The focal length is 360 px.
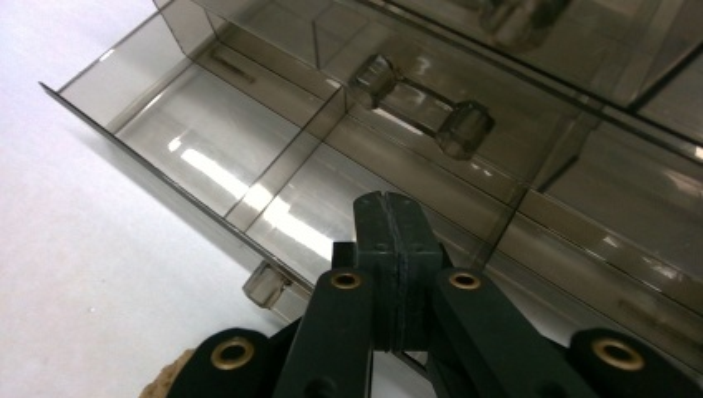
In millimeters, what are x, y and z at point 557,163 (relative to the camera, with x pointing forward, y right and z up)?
(81, 47, 8)

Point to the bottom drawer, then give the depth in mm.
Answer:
[216, 166], 142 mm

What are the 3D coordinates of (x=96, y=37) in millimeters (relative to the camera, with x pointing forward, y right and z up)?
(174, -124, 79)

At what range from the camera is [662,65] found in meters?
0.054

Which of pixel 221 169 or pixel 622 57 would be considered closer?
pixel 622 57

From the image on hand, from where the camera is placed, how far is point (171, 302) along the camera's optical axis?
12.1 centimetres

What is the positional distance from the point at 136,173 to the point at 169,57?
0.200ft

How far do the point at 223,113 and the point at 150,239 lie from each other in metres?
0.058

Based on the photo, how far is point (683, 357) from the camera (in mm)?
107

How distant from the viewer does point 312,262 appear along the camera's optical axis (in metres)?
0.125

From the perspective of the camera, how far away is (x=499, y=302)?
0.203 feet

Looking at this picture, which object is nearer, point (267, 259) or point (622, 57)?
point (622, 57)

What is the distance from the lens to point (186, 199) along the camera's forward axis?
136mm

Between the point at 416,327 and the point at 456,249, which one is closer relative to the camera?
the point at 416,327

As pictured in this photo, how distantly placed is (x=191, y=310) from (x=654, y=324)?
147mm

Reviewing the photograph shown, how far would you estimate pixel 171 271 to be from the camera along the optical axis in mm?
125

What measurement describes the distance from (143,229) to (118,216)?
0.012 m

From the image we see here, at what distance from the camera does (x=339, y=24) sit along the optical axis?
0.089 meters
